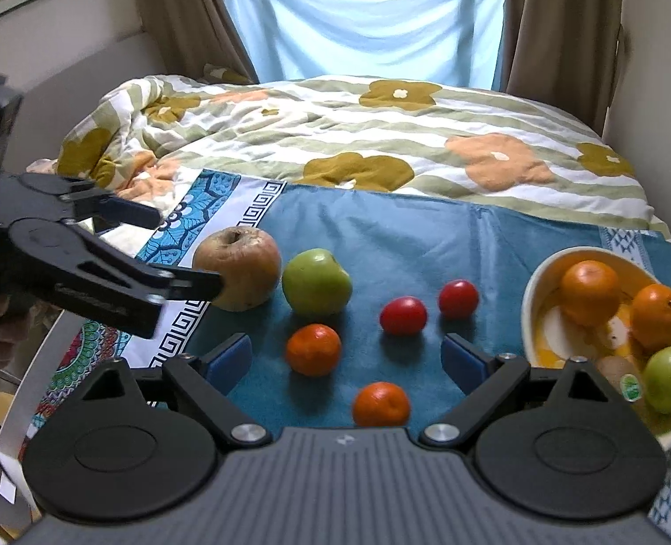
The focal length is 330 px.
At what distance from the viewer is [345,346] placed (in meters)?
0.247

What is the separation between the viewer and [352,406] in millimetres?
196

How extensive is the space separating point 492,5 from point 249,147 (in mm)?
1222

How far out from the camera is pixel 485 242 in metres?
0.302

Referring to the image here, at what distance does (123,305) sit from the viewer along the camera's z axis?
0.361 ft

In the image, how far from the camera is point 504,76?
110.8cm

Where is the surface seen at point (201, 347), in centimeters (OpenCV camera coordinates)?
(-11.1, 6.2, 25.3)

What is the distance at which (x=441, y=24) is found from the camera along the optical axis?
1.091m

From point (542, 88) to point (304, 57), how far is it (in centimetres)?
111.4

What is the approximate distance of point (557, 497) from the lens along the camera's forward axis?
3.4 cm

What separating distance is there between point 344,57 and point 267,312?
148.0 centimetres

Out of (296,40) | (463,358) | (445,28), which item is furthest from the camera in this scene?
(296,40)

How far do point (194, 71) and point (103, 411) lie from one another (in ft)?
6.208

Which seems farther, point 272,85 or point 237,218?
point 272,85

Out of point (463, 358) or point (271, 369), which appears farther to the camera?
point (271, 369)

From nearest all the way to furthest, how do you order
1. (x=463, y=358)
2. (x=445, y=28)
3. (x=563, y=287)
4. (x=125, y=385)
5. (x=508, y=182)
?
(x=125, y=385)
(x=463, y=358)
(x=563, y=287)
(x=508, y=182)
(x=445, y=28)

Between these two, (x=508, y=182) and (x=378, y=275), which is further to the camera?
(x=508, y=182)

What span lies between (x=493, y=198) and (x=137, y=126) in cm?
108.9

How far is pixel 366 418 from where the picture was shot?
0.610ft

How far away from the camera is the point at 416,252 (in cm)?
30.3

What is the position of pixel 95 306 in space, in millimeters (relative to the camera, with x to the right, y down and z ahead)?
(-94, 14, 103)

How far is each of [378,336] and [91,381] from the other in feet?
0.685

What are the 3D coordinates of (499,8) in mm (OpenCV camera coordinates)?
(712, -1148, 944)
